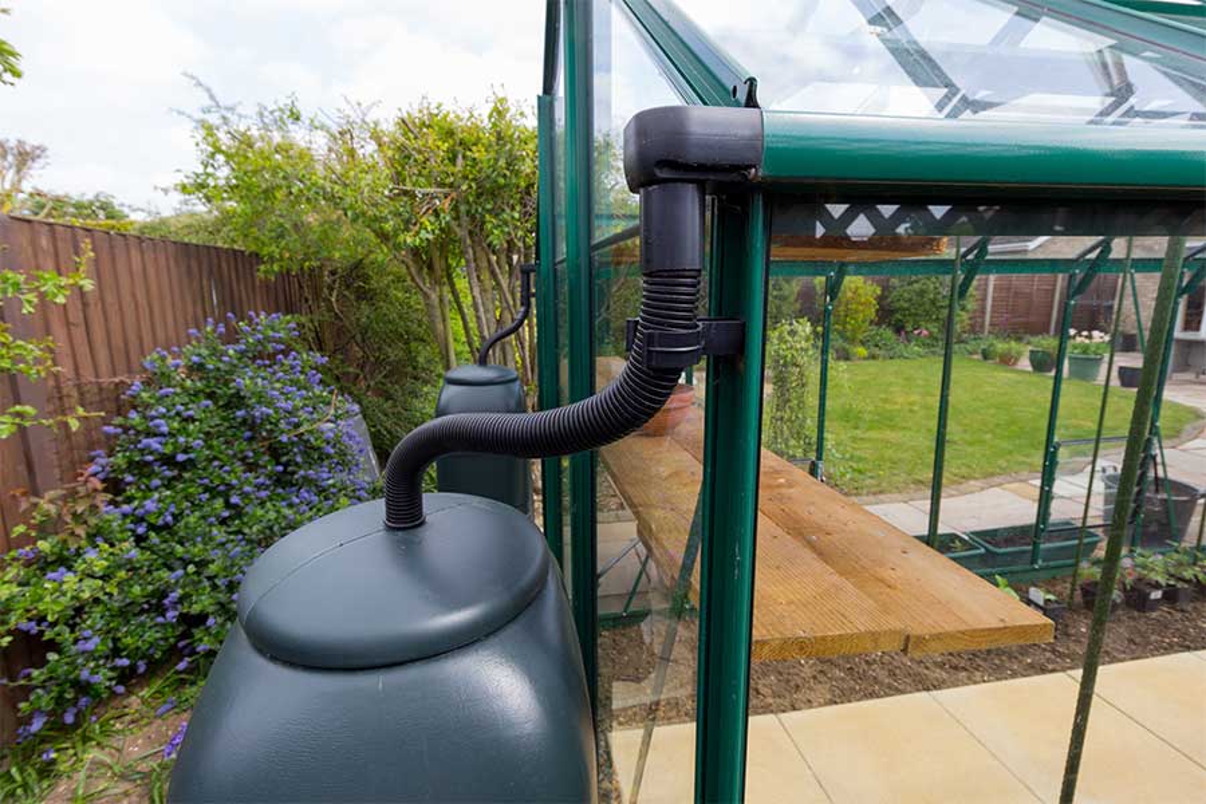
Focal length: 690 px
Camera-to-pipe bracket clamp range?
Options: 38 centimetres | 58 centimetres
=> 58 centimetres
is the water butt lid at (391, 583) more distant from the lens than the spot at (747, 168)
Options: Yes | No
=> Yes
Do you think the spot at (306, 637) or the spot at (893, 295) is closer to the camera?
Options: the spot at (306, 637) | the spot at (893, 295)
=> the spot at (306, 637)
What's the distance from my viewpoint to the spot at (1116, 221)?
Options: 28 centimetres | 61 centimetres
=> 61 centimetres
